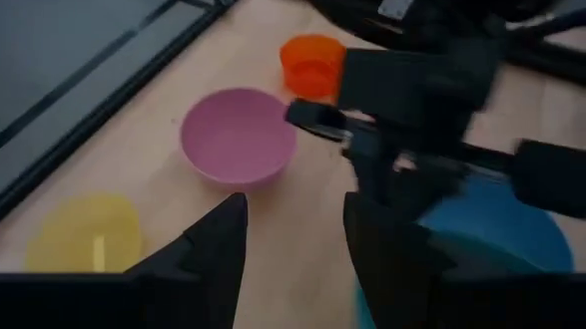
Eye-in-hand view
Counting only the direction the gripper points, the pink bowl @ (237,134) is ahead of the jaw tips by 35.1 cm.
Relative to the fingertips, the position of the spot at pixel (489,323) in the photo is lower.
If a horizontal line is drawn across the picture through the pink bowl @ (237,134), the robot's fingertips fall below it.
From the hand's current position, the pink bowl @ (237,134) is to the left.
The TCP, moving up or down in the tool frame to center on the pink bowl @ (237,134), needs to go 7.9 cm down.
